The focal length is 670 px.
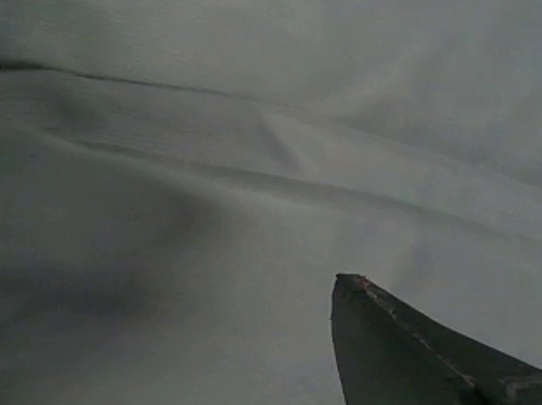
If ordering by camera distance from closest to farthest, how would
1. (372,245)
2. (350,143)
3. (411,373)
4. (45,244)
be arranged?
1. (411,373)
2. (45,244)
3. (350,143)
4. (372,245)

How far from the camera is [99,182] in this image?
17.8cm

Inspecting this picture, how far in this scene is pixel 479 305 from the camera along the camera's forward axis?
0.864 feet

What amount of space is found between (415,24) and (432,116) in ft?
0.10

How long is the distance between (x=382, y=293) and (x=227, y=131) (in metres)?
0.08

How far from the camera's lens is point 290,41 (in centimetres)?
18.6

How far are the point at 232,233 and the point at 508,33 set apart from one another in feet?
0.34

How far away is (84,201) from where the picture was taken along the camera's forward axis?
0.584 feet

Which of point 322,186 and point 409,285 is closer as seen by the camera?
point 322,186

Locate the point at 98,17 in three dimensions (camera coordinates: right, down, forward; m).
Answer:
(-0.042, -0.045, 0.160)

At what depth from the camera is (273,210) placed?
0.21 metres

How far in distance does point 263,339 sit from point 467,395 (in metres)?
0.14

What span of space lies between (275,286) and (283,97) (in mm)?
63

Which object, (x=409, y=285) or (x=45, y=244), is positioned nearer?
(x=45, y=244)

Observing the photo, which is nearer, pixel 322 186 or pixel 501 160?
pixel 322 186

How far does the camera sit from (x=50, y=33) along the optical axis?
15.6 cm

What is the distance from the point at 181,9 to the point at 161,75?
18mm

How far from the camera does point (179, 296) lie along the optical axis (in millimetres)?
204

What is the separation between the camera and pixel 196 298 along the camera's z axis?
207 millimetres

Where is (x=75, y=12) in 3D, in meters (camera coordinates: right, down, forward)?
(-0.047, -0.046, 0.157)

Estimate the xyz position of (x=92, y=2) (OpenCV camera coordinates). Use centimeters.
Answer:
(-4.3, -4.9, 15.8)

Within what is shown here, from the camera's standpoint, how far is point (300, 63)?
7.47 inches

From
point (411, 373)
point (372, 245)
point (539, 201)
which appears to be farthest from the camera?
point (539, 201)
